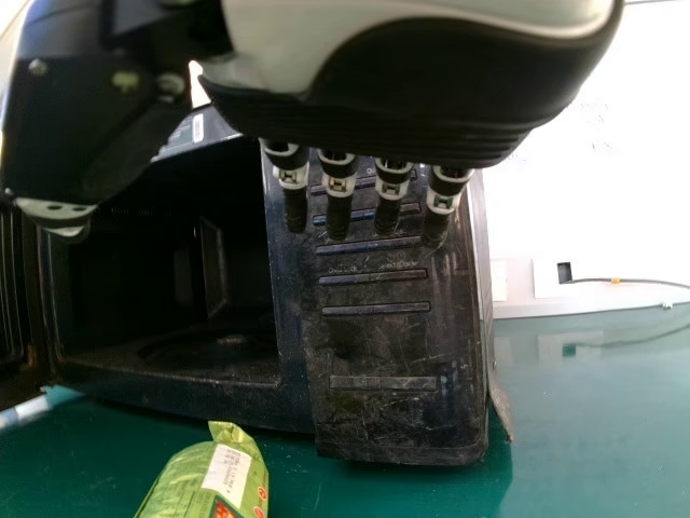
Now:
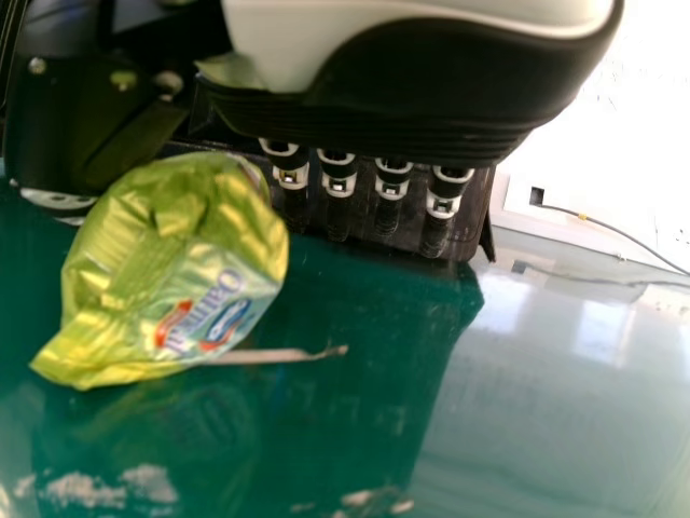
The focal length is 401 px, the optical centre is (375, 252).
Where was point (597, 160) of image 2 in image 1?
[614, 217]
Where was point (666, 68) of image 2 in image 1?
[653, 97]
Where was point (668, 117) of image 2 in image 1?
[671, 147]
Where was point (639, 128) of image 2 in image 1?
[646, 170]
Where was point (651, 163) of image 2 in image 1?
[668, 201]
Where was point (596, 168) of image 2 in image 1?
[615, 226]
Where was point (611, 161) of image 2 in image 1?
[628, 213]
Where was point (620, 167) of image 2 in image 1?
[639, 217]
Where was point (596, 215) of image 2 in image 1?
[629, 272]
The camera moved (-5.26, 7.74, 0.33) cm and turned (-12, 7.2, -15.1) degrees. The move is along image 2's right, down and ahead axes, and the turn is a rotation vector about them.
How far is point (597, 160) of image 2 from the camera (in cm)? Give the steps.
Same point in image 1: (614, 217)
Lens distortion: too large to triangulate
Depth: about 68.9 cm
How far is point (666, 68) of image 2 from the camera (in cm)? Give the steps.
Same point in image 1: (653, 97)
Lens distortion: too large to triangulate
Depth: about 59.8 cm
